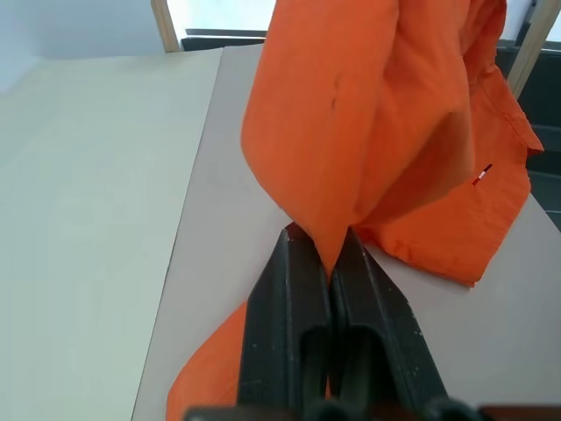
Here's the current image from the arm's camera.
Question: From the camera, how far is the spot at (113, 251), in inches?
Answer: 14.6 inches from the camera.

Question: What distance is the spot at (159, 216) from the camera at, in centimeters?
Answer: Its depth is about 40.3 centimeters.

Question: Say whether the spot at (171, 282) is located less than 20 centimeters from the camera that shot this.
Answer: no

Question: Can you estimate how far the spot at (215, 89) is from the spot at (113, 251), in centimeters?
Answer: Straight line: 34.6 centimeters.

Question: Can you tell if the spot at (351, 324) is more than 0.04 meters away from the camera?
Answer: yes

